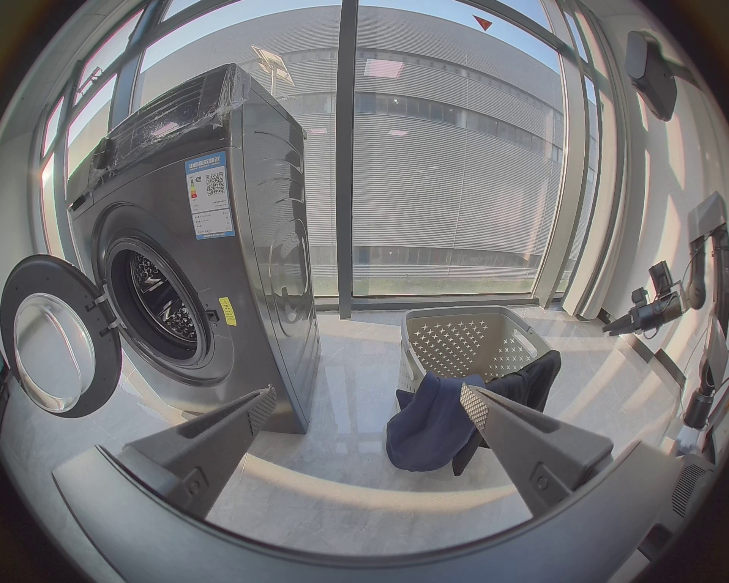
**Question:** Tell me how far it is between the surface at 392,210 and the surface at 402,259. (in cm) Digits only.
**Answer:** 28.5

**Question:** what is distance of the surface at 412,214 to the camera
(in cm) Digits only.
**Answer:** 99.5

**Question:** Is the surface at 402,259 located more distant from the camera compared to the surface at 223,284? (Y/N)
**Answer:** Y

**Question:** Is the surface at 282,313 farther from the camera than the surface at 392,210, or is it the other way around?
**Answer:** surface at 392,210

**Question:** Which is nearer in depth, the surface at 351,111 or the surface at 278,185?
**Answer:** surface at 278,185

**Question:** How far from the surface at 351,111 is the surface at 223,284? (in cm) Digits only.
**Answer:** 80.8

